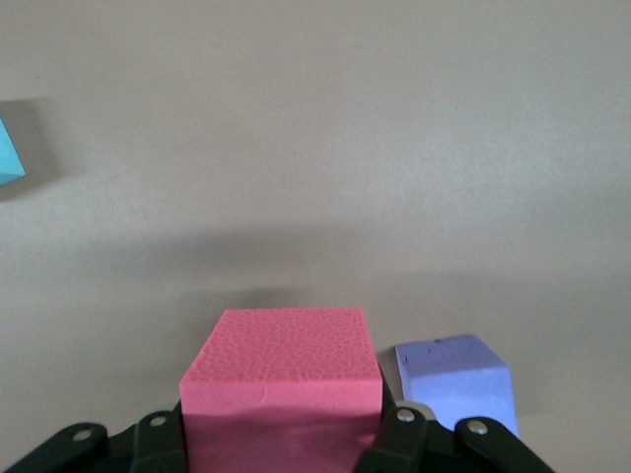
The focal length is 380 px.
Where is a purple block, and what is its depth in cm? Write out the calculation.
Location: (455, 374)
Endpoints: (404, 398), (511, 382)
Size in pixels = √((511 - 404)² + (398 - 382)²) = 108 px
True size ≈ 6.4 cm
Depth = focal length · true size / size in pixels = 380 · 6.4 / 108 = 22.5 cm
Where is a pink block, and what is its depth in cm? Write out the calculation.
Location: (281, 388)
Endpoints: (180, 390), (381, 390)
Size in pixels = 381 - 180 = 201 px
True size ≈ 5.9 cm
Depth = focal length · true size / size in pixels = 380 · 5.9 / 201 = 11.2 cm
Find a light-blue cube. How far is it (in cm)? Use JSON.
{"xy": [12, 169], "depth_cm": 28.2}
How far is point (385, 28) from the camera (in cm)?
26.7
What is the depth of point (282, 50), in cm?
27.3
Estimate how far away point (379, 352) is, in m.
0.288
